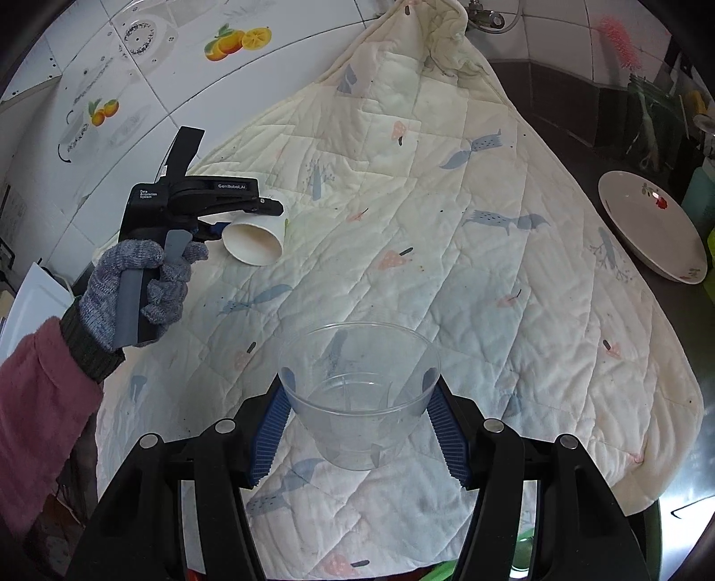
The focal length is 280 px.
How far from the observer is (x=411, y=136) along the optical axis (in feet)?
0.968

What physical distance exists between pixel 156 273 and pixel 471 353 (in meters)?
0.271

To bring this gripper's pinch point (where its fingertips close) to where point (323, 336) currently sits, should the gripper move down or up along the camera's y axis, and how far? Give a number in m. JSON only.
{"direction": "up", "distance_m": 0.019}

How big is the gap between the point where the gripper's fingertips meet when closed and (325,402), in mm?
27

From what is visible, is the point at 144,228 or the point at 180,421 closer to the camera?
the point at 144,228

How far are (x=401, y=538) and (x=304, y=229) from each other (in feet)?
1.092

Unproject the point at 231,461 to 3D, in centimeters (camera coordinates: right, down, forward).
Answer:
(-3.5, 4.4, 6.2)

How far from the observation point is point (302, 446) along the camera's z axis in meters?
0.193

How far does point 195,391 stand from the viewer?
25.4 centimetres

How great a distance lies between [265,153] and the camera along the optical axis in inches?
13.87

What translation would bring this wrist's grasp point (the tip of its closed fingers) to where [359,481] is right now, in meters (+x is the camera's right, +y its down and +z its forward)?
(0.001, 0.090, 0.038)

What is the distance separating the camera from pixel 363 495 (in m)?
0.161

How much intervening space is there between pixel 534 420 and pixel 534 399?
1.6 centimetres

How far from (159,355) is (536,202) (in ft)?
1.640

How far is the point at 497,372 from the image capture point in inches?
6.98

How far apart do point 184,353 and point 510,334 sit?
349 mm

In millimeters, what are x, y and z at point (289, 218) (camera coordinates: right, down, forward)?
(-90, -115, 351)

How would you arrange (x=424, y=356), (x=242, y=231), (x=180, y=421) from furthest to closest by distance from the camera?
(x=242, y=231)
(x=180, y=421)
(x=424, y=356)

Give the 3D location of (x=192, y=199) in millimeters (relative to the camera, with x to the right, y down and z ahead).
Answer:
(-142, -91, 196)

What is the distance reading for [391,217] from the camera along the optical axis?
0.964 ft

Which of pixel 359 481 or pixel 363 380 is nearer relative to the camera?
pixel 363 380

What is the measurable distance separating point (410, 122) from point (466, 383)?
0.299m

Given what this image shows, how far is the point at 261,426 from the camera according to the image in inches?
3.04

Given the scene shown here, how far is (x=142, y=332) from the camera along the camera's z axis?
177mm

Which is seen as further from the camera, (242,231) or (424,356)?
(242,231)

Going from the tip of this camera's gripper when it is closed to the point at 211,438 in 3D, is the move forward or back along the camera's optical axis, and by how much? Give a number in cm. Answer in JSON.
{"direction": "back", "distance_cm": 6.3}

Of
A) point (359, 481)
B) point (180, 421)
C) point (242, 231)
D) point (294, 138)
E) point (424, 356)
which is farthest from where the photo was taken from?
point (294, 138)
